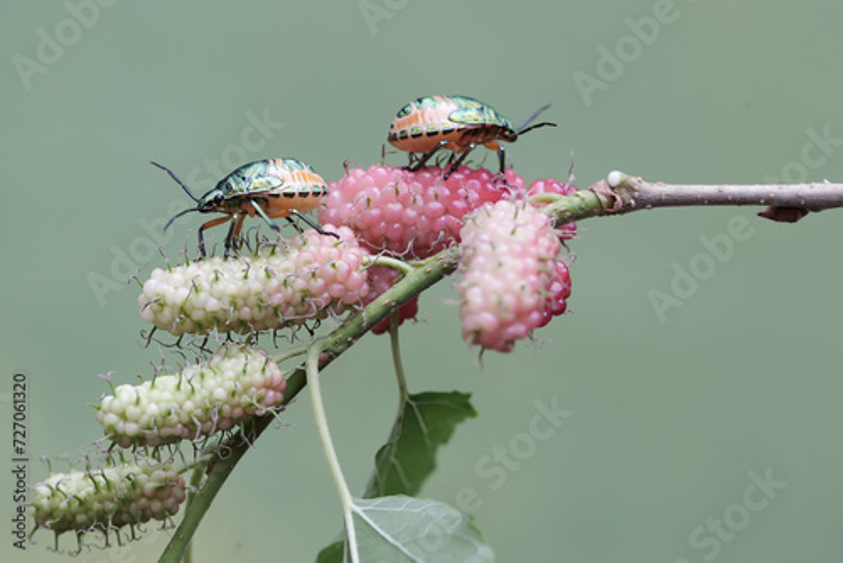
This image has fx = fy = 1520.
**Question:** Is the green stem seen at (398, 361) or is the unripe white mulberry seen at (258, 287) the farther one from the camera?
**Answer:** The green stem

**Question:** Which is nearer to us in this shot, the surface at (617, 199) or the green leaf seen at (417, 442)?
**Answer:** The surface at (617, 199)

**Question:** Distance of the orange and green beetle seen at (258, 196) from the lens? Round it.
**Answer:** 15cm

